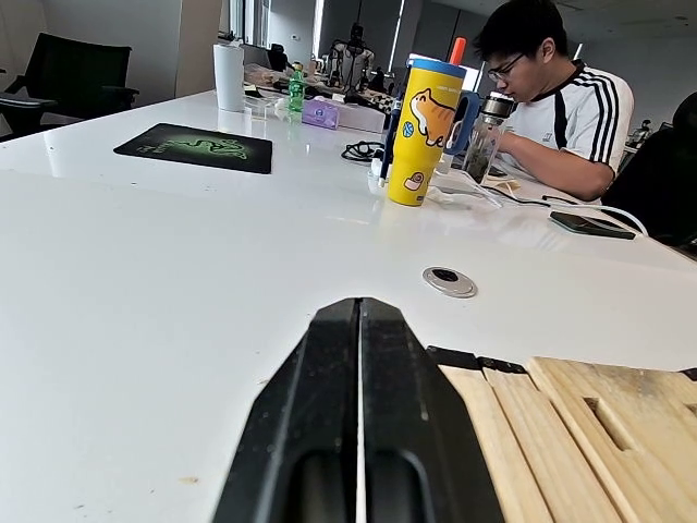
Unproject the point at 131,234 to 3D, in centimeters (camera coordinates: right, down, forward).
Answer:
(-22.0, -5.0, 32.5)

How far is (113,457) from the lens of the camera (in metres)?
0.15

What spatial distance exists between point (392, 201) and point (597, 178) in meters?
0.71

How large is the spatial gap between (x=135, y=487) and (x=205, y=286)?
0.526 feet

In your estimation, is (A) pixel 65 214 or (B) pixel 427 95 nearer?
(A) pixel 65 214

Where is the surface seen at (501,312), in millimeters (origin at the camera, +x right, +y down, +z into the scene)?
(145, 26, 329)

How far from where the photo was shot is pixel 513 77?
3.289ft

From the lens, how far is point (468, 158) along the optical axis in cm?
80.2

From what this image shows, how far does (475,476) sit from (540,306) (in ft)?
1.16

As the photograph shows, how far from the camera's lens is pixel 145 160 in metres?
0.52

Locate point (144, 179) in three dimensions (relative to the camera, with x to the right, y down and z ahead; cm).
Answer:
(-29.0, -14.6, 45.4)

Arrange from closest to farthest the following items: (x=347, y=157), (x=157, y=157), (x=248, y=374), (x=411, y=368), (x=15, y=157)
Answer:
(x=411, y=368) < (x=248, y=374) < (x=15, y=157) < (x=157, y=157) < (x=347, y=157)

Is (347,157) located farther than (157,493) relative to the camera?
Yes

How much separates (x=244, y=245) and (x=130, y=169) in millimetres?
275

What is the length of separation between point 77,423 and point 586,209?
986mm

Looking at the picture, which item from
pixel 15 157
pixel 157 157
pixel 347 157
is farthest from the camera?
pixel 347 157

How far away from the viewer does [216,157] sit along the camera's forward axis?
0.60 m

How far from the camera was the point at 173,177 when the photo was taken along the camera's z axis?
0.48 metres

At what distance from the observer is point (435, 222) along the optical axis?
1.731 feet

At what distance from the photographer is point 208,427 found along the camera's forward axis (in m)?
0.17

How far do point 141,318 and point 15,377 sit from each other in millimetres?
70

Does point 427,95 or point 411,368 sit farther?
point 427,95

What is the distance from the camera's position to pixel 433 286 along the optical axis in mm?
344
